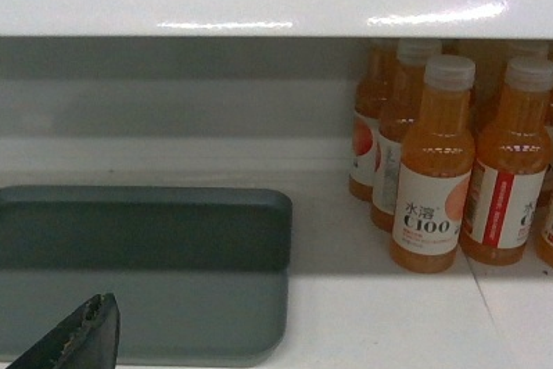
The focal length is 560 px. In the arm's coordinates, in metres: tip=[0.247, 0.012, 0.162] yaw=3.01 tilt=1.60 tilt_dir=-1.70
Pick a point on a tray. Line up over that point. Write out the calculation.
Tray: pixel (209, 305)
Where the gripper would land: below the image
Offset right in the image ≈ -0.079 m
Offset up in the image ≈ 0.292 m
Image right, in the arm's axes = (cos(yaw), sin(yaw)) = (cos(3.01), sin(3.01)) = (-0.991, 0.131)
Image up, in the arm's axes = (-sin(yaw), cos(yaw)) = (-0.131, -0.991)
Move = offset right × image right + offset up × image up = -0.079 × (-0.991, 0.131) + 0.292 × (-0.131, -0.991) = (0.040, -0.300) m
Goal = tip + move = (0.247, 0.012) + (0.040, -0.300) = (0.287, -0.288) m
Length of the move = √(0.040² + (-0.300)²) = 0.303 m
Already lined up (within 0.02 m)? 0.303 ≥ 0.02, so no
